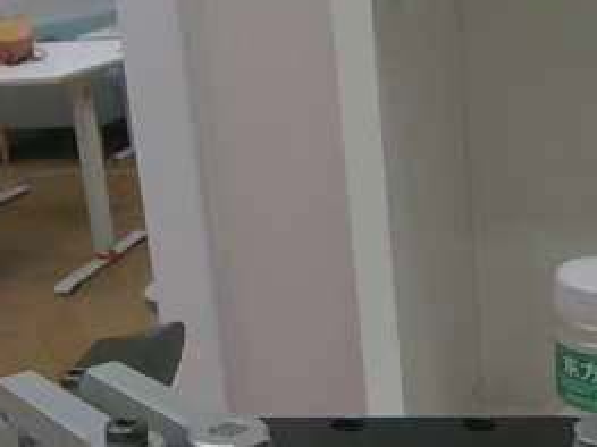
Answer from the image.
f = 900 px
From the lens, the spot at pixel (76,164) is about 14.7 feet away.
Along the camera's viewing axis, the spot at pixel (198,307) is 2.4 feet out.
The spot at pixel (26,112) sits 15.2 feet from the camera.
The spot at pixel (414,377) lies at roughly 1.5 feet from the camera.
